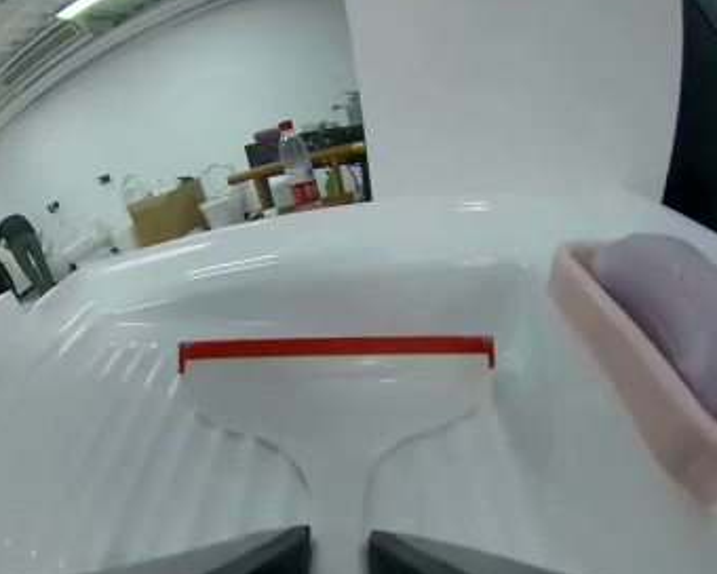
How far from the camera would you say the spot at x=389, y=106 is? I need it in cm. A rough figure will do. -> 37
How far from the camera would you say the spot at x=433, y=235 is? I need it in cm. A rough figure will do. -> 19
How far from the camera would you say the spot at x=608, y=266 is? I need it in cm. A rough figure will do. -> 11
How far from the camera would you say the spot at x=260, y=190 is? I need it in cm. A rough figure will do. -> 95
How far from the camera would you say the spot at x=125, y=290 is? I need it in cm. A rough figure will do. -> 20
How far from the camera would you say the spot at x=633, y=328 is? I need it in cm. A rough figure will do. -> 8
